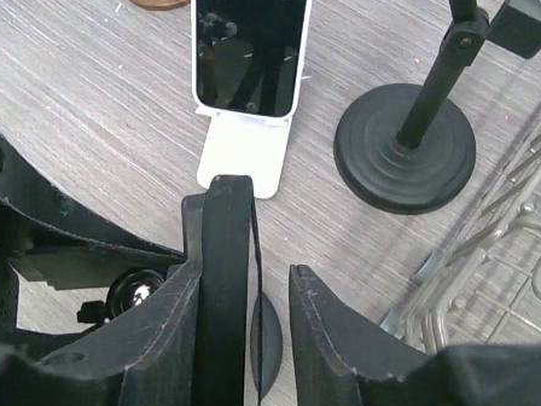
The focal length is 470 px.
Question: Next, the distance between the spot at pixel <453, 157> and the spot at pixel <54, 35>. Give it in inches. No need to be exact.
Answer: approximately 14 inches

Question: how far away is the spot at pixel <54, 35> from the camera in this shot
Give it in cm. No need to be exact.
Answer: approximately 44 centimetres

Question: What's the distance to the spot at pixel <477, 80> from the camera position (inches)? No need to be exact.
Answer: approximately 16 inches

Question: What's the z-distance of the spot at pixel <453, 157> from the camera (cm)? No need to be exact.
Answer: approximately 37 centimetres

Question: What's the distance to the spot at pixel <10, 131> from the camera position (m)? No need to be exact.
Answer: approximately 0.40 metres

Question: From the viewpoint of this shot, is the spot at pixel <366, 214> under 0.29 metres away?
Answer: no

